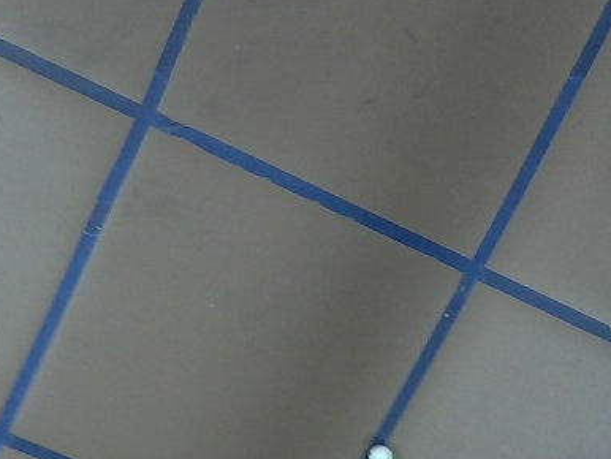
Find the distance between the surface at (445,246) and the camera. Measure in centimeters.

Roughly 49 cm.

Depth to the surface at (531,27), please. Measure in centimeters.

The depth is 47 cm.

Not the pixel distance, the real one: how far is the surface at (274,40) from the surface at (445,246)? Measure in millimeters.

172 mm

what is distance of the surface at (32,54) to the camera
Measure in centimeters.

I'd say 45 cm.

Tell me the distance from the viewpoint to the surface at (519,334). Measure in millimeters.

504 mm, roughly.

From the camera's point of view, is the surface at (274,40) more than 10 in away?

Yes

